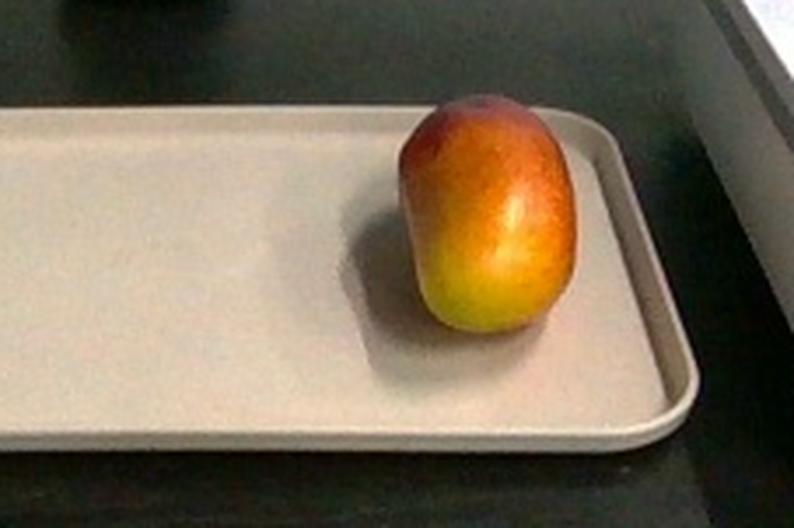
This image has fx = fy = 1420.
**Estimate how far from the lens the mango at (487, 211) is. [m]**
Approx. 0.47m.

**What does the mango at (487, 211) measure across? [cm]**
Approx. 6cm.

